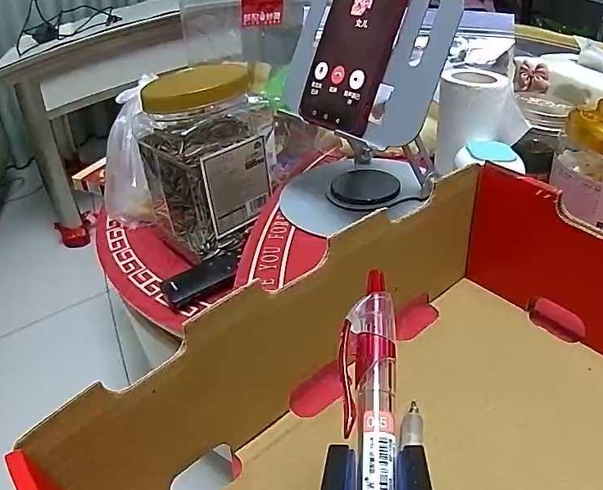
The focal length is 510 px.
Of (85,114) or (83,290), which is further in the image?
(85,114)

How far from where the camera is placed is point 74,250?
4.251 feet

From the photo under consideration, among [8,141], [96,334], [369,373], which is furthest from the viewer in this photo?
[8,141]

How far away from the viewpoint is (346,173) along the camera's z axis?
46.5 cm

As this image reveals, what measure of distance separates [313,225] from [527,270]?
179 millimetres

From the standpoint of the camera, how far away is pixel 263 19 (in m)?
0.52

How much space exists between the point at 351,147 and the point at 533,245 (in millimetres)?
238

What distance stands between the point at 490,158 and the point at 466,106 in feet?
0.18

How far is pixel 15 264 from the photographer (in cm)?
129.0

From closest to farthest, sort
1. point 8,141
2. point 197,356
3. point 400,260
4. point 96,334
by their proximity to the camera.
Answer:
point 197,356, point 400,260, point 96,334, point 8,141

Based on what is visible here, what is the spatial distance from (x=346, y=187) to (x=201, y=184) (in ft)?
0.44

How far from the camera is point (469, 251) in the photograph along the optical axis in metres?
0.32

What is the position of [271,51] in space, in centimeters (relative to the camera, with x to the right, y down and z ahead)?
(-3.7, -21.3, 52.5)

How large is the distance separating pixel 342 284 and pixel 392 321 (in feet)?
0.35

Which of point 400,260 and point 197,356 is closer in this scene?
point 197,356

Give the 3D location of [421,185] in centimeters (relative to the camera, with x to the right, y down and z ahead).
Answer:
(10.7, -5.5, 44.5)

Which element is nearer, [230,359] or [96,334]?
[230,359]

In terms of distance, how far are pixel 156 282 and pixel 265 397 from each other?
1.003 feet

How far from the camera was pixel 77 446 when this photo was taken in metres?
0.17

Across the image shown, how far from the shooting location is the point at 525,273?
0.967 feet

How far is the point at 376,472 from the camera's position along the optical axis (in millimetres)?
107

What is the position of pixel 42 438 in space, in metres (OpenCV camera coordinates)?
(-0.099, 0.066, 0.160)

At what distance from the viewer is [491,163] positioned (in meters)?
0.29
